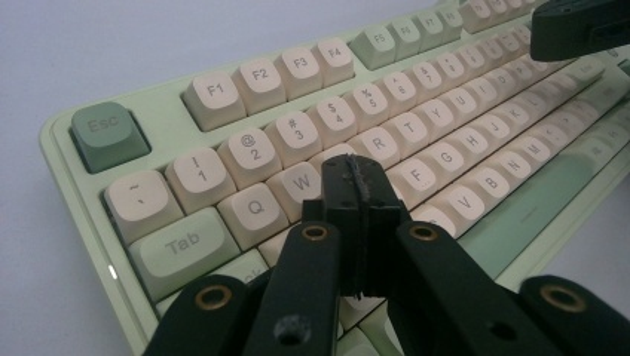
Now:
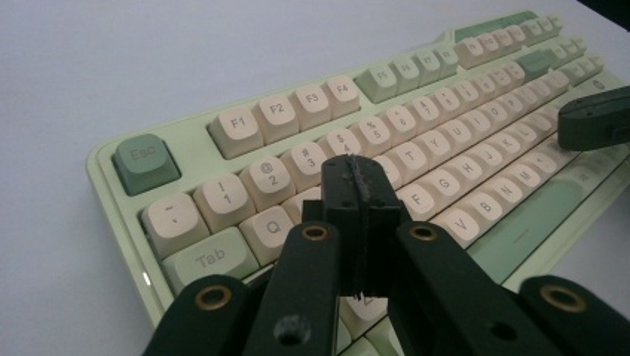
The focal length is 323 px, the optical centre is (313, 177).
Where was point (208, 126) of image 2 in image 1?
[183, 94]
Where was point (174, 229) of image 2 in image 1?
[140, 210]
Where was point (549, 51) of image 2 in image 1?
hidden
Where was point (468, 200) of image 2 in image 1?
[473, 176]
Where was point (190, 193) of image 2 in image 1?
[161, 170]
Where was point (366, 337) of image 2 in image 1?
[359, 327]
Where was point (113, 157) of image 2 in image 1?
[71, 130]
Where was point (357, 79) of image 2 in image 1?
[351, 42]
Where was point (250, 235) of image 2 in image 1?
[229, 216]
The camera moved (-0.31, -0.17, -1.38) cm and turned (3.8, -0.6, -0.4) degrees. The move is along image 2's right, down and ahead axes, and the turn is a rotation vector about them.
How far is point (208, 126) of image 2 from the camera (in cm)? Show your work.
Same point in image 1: (183, 94)
Lens distortion: small
Corrected for the turn = (183, 94) rotated by (-3.8, 0.6, 0.4) degrees = (189, 116)
Shift in x = 189 − 208 = -19 px
Pixels from centre = 189 − 313 = -124 px
Depth = (focal length × move right − pixels from centre × move ahead) ÷ shift = (323 × (-0.31) − (-124) × (-1.38)) ÷ (-19) = (-100.13 − 171.12) ÷ (-19) = -271.25 ÷ (-19) = 14.3 cm
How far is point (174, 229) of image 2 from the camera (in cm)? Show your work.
Same point in image 1: (140, 210)
Lens distortion: small
Corrected for the turn = (140, 210) rotated by (-3.8, 0.6, 0.4) degrees = (143, 230)
Shift in x = 143 − 174 = -31 px
Pixels from centre = 143 − 313 = -170 px
Depth = (focal length × move right − pixels from centre × move ahead) ÷ shift = (323 × (-0.31) − (-170) × (-1.38)) ÷ (-31) = (-100.13 − 234.6) ÷ (-31) = -334.73 ÷ (-31) = 10.8 cm
